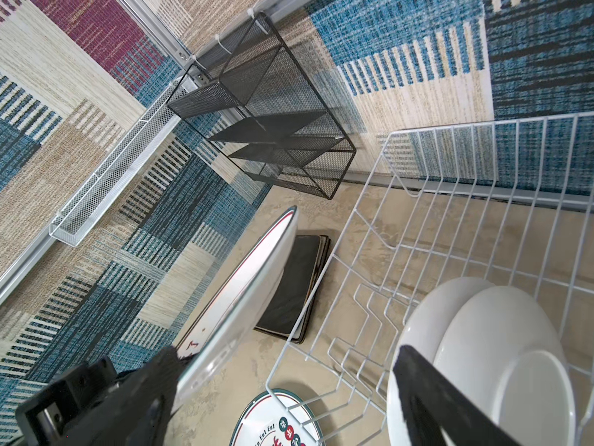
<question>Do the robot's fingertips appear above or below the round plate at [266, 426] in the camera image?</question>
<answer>above</answer>
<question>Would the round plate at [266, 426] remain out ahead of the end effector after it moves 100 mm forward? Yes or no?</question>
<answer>yes</answer>
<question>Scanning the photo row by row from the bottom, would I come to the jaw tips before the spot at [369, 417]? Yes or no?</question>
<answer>no</answer>
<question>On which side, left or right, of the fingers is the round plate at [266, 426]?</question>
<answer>left</answer>
